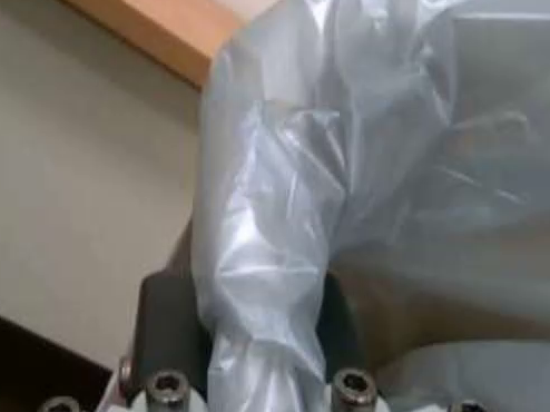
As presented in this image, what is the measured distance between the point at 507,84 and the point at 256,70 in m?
0.064

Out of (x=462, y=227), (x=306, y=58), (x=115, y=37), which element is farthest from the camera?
(x=115, y=37)

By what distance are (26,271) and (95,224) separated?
0.147 feet

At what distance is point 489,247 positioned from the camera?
172 mm

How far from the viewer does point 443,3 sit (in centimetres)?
14.4

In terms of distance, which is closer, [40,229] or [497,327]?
[497,327]

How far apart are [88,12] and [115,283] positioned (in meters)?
0.115

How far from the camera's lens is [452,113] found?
0.152m

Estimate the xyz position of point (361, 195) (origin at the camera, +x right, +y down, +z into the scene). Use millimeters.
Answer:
(22, -2, 150)

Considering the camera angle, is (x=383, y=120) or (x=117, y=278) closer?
(x=383, y=120)

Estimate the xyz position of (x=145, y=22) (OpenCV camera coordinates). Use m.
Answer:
(-0.060, -0.063, 0.250)

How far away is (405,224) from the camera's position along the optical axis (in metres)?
0.166

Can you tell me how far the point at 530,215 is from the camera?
0.166m

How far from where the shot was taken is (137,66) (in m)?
0.267

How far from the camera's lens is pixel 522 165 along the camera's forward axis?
0.520 feet

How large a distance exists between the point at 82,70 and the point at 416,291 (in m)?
0.176

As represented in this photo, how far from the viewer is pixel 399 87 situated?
144 millimetres

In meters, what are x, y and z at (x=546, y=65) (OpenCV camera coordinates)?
(0.065, -0.025, 0.149)

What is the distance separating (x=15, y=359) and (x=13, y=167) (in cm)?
38.6

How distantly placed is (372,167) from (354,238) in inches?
0.76

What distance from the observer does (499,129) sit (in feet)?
0.509

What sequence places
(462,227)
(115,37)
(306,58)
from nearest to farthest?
(306,58) → (462,227) → (115,37)

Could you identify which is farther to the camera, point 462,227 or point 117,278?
point 117,278
